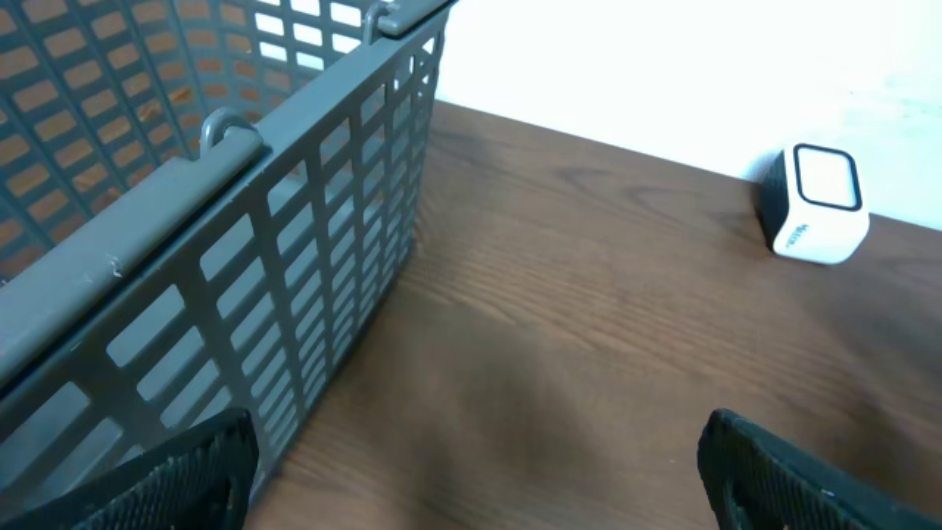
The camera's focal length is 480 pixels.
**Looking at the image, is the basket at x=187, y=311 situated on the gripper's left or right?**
Left.

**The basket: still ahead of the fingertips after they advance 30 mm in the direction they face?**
Yep.

